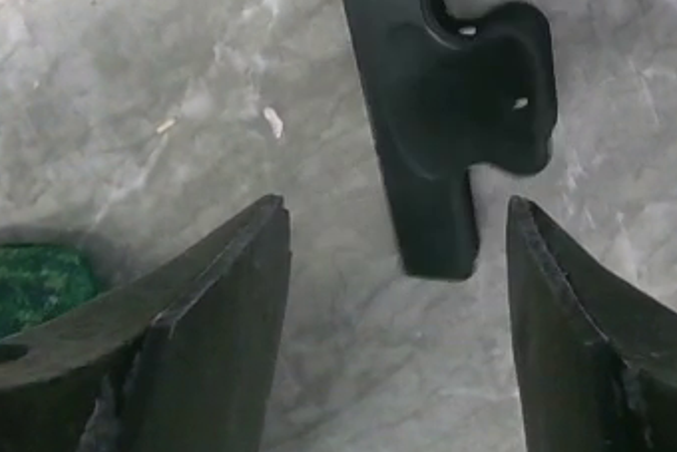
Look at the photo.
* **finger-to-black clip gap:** 4 centimeters
